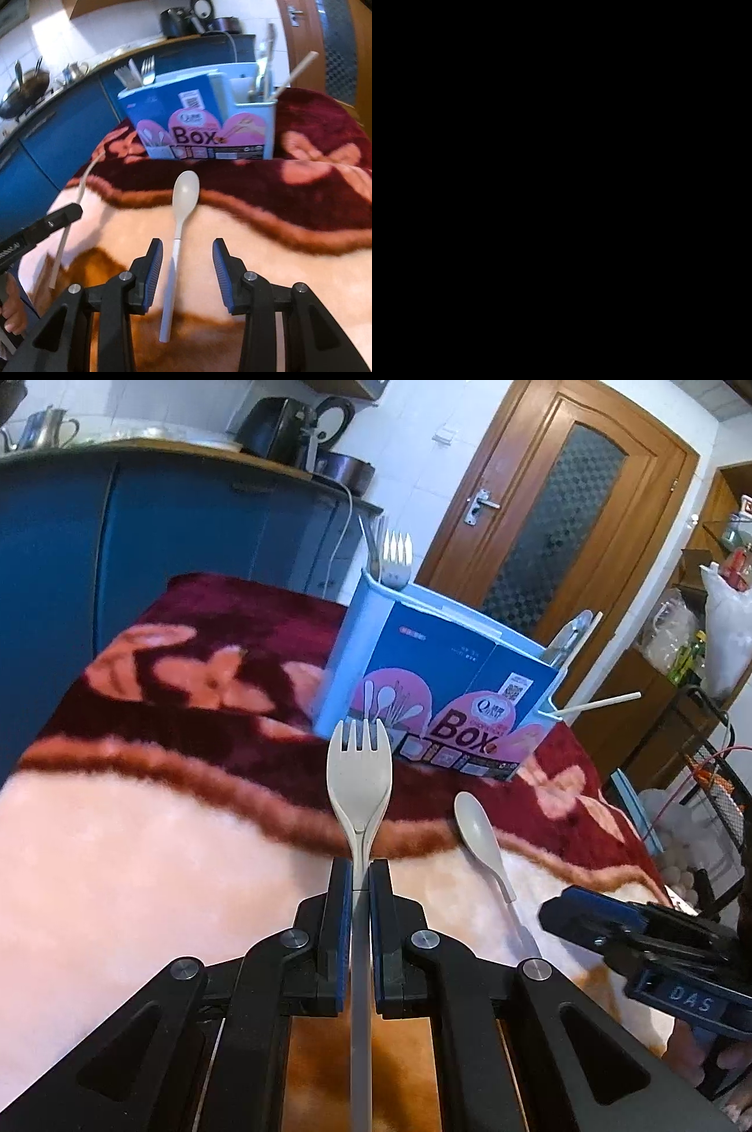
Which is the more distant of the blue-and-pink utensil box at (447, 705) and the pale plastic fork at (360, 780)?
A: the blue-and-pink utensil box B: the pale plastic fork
A
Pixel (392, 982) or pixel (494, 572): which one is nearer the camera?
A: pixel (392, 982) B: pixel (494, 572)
A
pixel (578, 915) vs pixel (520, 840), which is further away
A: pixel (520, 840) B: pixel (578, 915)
A
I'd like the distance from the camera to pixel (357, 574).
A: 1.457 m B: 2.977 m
A
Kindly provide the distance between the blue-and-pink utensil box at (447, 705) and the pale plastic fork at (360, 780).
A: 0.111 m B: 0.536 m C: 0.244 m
A
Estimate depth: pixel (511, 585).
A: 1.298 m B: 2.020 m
A
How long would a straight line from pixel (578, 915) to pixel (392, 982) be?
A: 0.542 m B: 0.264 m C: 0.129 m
C
